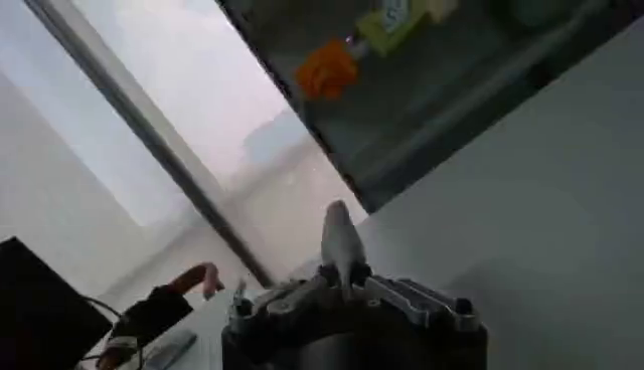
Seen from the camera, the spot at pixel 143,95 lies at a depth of 1649 mm.
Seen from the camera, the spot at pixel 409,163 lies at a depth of 1488 mm.
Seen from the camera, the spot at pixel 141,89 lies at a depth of 1642 mm.
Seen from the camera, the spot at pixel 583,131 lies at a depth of 404 mm.
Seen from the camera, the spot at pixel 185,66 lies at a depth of 1611 mm.
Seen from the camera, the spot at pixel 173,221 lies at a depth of 1798 mm.
